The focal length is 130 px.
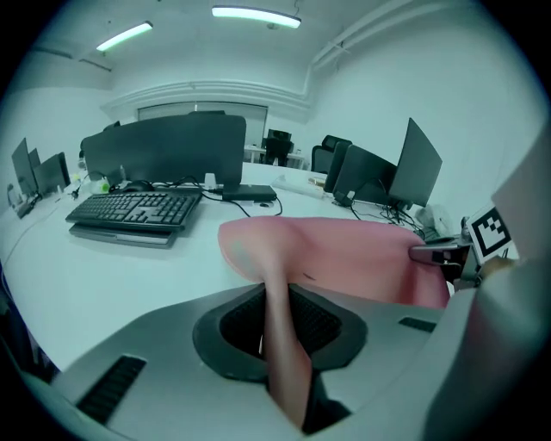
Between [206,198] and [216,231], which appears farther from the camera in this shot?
[206,198]

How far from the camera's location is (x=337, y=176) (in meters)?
0.534

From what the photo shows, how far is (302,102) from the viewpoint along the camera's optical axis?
2411 millimetres

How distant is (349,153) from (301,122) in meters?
3.220

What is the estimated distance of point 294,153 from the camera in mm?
2984

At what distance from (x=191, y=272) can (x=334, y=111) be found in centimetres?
288.0

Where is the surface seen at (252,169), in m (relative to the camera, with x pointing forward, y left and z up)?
(0.816, 0.166, 0.335)

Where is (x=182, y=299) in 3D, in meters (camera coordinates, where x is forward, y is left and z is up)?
(0.140, 0.133, -0.110)

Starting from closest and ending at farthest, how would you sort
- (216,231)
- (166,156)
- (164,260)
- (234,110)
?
(164,260)
(216,231)
(166,156)
(234,110)

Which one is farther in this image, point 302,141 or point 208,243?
point 302,141

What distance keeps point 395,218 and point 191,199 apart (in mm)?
876

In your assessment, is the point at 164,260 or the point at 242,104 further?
the point at 242,104

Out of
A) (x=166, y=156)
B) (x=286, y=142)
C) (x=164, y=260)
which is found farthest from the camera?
(x=286, y=142)

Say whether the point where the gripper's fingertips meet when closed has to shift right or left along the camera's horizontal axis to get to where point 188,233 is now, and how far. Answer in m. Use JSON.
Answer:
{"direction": "left", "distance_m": 0.198}

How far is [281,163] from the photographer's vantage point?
2519mm

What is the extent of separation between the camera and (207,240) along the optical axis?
0.799ft

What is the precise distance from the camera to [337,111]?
1.758 metres

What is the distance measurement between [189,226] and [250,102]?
3562 millimetres

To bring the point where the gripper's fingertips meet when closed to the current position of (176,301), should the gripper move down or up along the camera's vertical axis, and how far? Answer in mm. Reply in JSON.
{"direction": "down", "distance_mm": 60}

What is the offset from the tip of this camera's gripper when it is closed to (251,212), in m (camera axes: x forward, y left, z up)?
(0.253, 0.082, 0.075)

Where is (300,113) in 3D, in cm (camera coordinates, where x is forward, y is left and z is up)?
(266.6, -54.9, 265.0)

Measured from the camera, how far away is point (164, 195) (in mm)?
259

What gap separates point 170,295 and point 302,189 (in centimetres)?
54.4

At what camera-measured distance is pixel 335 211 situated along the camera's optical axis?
0.470 metres

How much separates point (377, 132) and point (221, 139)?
5.831 ft

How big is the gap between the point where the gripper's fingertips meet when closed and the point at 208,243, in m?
0.194

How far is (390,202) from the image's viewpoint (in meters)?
0.668
